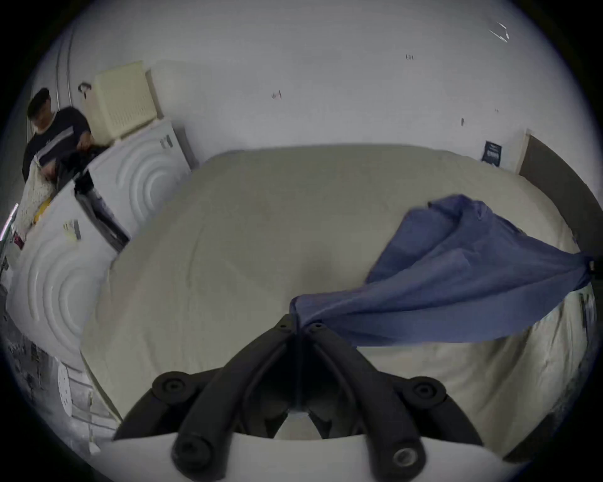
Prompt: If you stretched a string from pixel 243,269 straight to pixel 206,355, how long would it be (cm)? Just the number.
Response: 15.5

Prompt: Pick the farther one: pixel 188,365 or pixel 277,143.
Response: pixel 277,143

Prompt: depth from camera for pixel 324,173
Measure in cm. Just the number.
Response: 49.8

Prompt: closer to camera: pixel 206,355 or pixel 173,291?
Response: pixel 206,355

